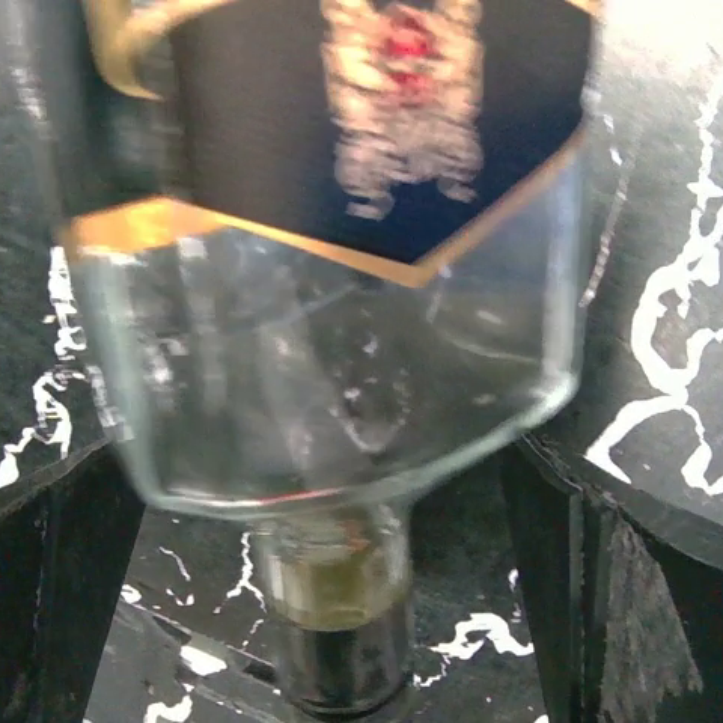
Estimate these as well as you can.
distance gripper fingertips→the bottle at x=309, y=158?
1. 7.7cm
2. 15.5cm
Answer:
1.
